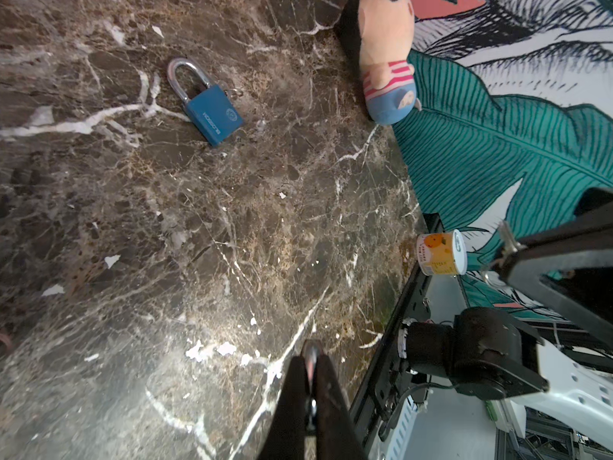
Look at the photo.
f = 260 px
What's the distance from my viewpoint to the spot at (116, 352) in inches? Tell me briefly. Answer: Estimated at 6.2 in.
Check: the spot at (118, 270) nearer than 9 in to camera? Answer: Yes
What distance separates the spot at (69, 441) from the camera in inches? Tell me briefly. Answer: 5.5 in from the camera.
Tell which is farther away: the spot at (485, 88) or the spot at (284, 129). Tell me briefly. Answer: The spot at (485, 88), by depth.
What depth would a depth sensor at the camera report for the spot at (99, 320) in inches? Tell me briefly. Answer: Estimated at 6.0 in.
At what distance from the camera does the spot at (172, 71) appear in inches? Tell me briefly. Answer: Somewhere near 7.5 in.
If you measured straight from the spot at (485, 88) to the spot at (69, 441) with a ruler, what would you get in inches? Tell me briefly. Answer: 24.2 in
